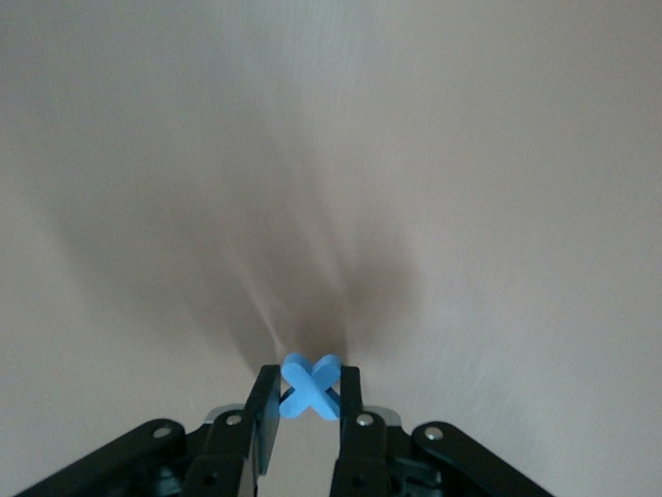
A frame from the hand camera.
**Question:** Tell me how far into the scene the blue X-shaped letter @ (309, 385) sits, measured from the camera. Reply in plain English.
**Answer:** The camera is 6.1 inches from the blue X-shaped letter @ (309, 385).

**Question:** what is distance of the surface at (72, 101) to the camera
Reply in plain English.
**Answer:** I'd estimate 6.1 inches.

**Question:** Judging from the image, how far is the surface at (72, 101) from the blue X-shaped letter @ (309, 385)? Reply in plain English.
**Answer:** Estimated: 5.7 inches.

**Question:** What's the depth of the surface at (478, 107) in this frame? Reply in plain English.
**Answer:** 6.0 inches, roughly.

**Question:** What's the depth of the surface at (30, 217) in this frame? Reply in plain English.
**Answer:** Maybe 6.4 inches.

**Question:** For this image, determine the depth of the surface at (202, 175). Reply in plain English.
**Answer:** Somewhere near 6.3 inches.

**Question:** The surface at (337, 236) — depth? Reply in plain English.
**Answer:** Looks like 6.4 inches.

